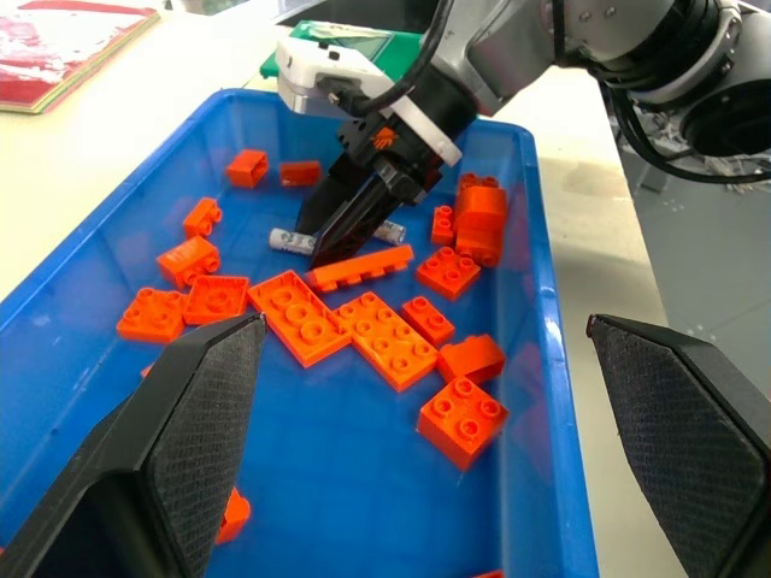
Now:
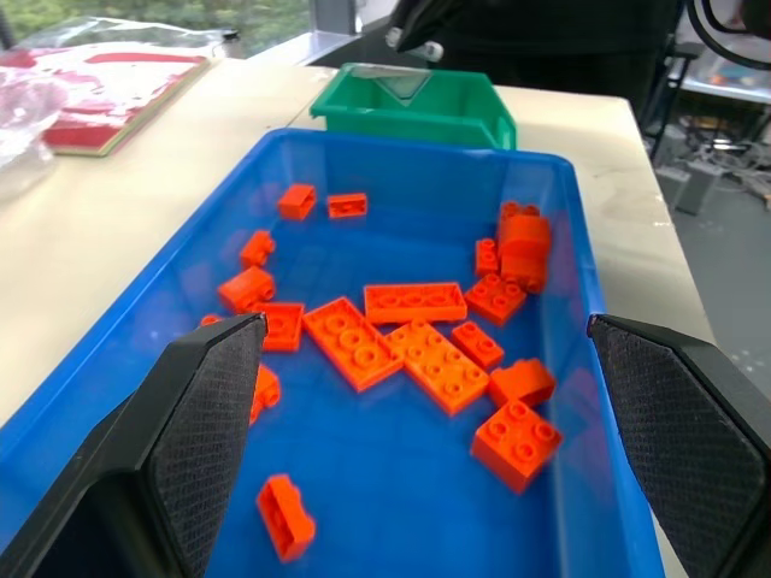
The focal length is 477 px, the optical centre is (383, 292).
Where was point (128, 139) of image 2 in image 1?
[65, 95]
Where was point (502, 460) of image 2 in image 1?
[446, 437]
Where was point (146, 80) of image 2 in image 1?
[86, 31]
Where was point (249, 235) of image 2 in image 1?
[194, 202]
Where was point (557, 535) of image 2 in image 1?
[498, 511]
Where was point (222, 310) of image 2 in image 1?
[161, 281]
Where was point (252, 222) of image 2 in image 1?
[197, 188]
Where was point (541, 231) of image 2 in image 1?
[498, 203]
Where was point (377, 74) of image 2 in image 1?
[335, 33]
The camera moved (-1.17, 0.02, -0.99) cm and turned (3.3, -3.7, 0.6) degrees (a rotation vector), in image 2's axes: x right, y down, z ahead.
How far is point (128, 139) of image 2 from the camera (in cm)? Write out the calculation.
In image 1: (65, 95)
Lens distortion: small
Without the rotation = (65, 95) rotated by (-3.3, 3.7, -0.6) degrees = (112, 136)
Shift in x = 112 - 128 = -16 px
Pixels from centre = 112 - 383 = -271 px
Depth = (focal length × move right - pixels from centre × move ahead) / shift = (477 × (-1.17) - (-271) × (-0.99)) / (-16) = (-558.09 - 268.29) / (-16) = -826.38 / (-16) = 51.6 cm
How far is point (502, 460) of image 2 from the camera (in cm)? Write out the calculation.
In image 1: (446, 437)
Lens distortion: small
Without the rotation = (446, 437) rotated by (-3.3, 3.7, -0.6) degrees = (481, 469)
Shift in x = 481 - 502 = -21 px
Pixels from centre = 481 - 383 = 98 px
Depth = (focal length × move right - pixels from centre × move ahead) / shift = (477 × (-1.17) - 98 × (-0.99)) / (-21) = (-558.09 - (-97.02)) / (-21) = -461.07 / (-21) = 22.0 cm
